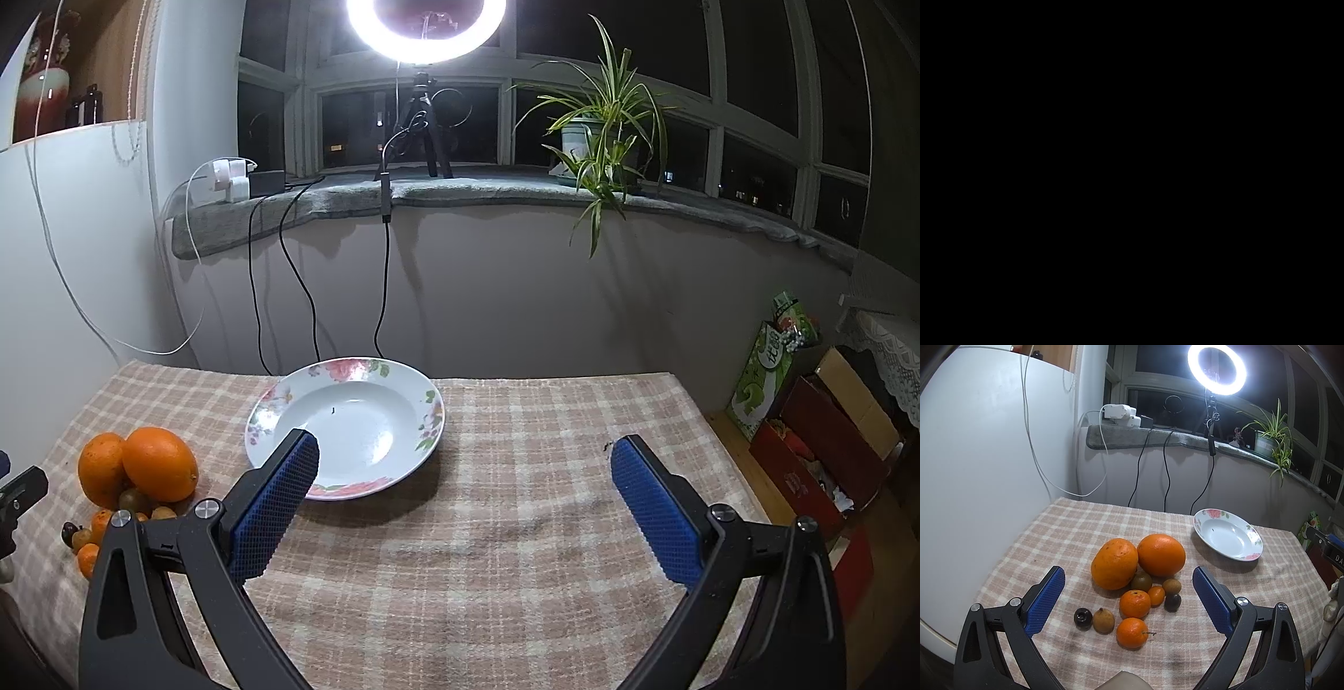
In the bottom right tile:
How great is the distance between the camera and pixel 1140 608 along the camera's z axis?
169 mm

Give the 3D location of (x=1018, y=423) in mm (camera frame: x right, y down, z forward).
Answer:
(-217, -192, 222)

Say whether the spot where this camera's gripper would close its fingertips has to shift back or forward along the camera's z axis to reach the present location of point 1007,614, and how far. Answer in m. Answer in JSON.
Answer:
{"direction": "back", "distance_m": 0.079}

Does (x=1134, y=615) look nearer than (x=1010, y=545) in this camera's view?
Yes

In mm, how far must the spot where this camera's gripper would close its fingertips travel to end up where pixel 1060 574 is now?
56

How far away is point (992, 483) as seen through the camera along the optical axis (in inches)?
7.91

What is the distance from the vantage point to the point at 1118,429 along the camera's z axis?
45.9cm

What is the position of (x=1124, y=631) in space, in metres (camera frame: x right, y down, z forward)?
(-0.004, 0.116, 0.145)

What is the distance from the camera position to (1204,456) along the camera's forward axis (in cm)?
46.8

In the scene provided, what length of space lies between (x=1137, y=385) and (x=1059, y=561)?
123.3 cm

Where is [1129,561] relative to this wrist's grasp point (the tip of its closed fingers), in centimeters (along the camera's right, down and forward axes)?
(0.1, 1.5, 6.6)

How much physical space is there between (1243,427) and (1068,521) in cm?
137.0

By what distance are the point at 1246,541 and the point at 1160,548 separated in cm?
24.5

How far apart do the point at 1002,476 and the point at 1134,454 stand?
401 mm

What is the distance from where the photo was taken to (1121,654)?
14.0 cm

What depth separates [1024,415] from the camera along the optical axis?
0.746ft

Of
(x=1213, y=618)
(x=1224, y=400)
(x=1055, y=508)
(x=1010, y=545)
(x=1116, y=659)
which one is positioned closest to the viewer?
(x=1213, y=618)

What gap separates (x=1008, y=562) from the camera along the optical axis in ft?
0.748

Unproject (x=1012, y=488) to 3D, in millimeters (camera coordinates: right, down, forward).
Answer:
(-229, -64, 255)

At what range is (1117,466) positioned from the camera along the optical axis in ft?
1.753

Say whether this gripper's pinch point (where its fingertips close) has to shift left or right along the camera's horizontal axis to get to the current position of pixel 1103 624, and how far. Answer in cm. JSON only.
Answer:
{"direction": "left", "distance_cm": 2.8}

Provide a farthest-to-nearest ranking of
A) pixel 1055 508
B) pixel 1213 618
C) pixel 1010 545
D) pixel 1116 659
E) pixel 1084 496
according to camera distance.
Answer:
pixel 1084 496
pixel 1055 508
pixel 1010 545
pixel 1116 659
pixel 1213 618

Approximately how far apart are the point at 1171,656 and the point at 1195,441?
53.8cm

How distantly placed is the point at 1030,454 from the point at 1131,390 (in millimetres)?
1095

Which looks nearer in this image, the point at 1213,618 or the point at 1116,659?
the point at 1213,618

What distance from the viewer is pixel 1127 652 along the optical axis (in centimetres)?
14.2

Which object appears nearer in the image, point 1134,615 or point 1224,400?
point 1134,615
